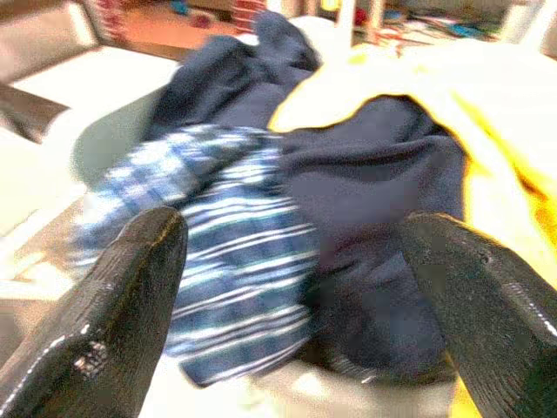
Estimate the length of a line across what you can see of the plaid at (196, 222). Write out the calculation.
Real size ≈ 13.8 cm
Endpoints: (127, 157), (311, 330)
Size in the image = √((311 - 127)² + (330 - 157)²) = 253 px
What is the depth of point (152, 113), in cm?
33.2
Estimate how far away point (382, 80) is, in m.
0.213
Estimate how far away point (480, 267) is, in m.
0.070
